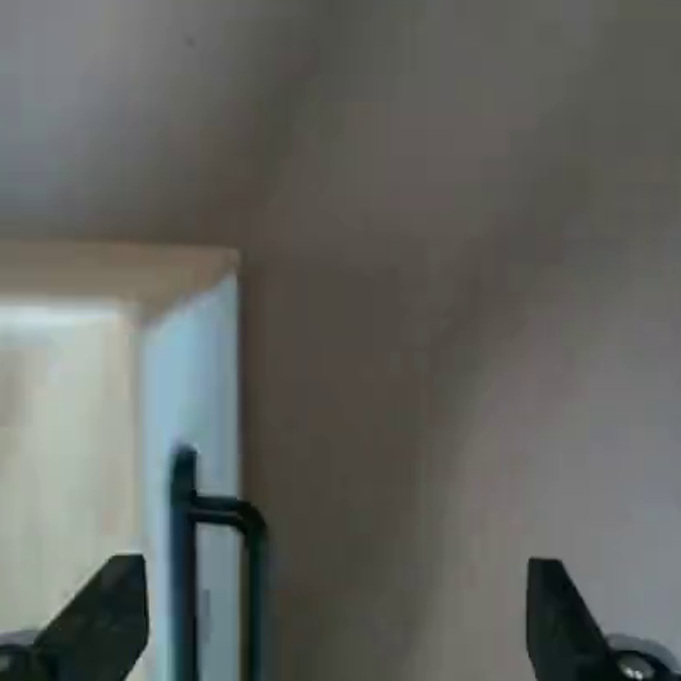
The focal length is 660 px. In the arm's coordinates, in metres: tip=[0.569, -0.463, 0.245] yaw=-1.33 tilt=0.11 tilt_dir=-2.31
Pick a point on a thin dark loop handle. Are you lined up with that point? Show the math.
Thin dark loop handle: pixel (187, 612)
Spot straight below the gripper: (343, 351)
Gap right in the picture ≈ -0.058 m
Gap up in the picture ≈ -0.060 m
Picture right, in the arm's axes = (cos(yaw), sin(yaw)) = (cos(-1.33), sin(-1.33)) = (0.238, -0.971)
Picture up, in the arm's axes = (-sin(yaw), cos(yaw)) = (0.971, 0.238)
Move = gap right × picture right + gap up × picture up = -0.058 × (0.238, -0.971) + (-0.060) × (0.971, 0.238) = (-0.072, 0.042) m
Goal = tip + move = (0.569, -0.463) + (-0.072, 0.042) = (0.497, -0.421) m
Distance to move = √((-0.072)² + 0.042²) = 0.083 m
Lined up (within 0.02 m)? 0.083 ≥ 0.02, so no
